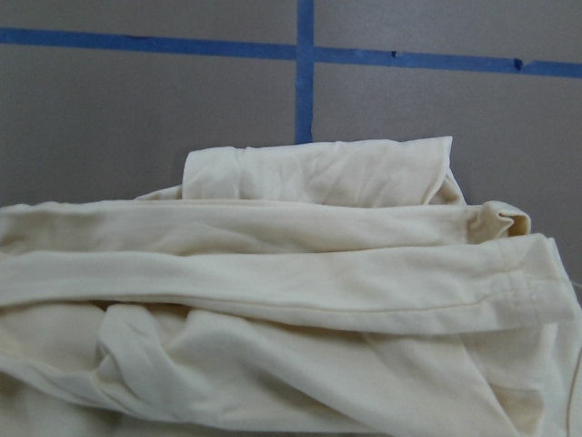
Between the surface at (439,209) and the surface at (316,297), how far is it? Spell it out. Eight centimetres
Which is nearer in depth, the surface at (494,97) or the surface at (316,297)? The surface at (316,297)
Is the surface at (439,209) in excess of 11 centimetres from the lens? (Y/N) Y
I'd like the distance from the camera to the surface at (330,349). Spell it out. Nineteen centimetres
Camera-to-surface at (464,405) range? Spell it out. Nineteen centimetres
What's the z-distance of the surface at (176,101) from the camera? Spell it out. Twenty-three centimetres
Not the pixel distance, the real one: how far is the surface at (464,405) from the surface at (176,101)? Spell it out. Twenty-one centimetres
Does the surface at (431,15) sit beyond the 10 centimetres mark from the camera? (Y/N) Y
